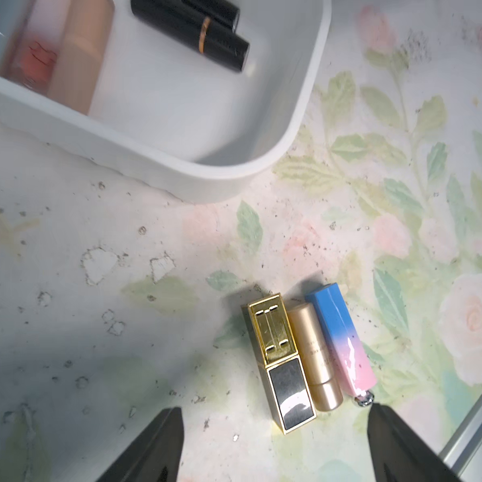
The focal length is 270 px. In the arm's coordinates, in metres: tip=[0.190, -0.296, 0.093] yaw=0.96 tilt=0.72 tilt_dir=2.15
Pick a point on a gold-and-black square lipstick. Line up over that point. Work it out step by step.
Gold-and-black square lipstick: at (282, 366)
Going straight down, the gripper lands at: (235, 366)
Offset right in the image ≈ 0.025 m
Offset up in the image ≈ 0.002 m
Image right, in the arm's axes = (cos(yaw), sin(yaw)) = (cos(0.96), sin(0.96)) = (0.574, 0.819)
Image up, in the arm's axes = (-sin(yaw), cos(yaw)) = (-0.819, 0.574)
Move = offset right × image right + offset up × image up = 0.025 × (0.574, 0.819) + 0.002 × (-0.819, 0.574) = (0.013, 0.022) m
New position = tip + move = (0.190, -0.296) + (0.013, 0.022) = (0.203, -0.274) m
Length of the move = √(0.013² + 0.022²) = 0.026 m
Lined up before the move (within 0.02 m)? 0.026 ≥ 0.02, so no
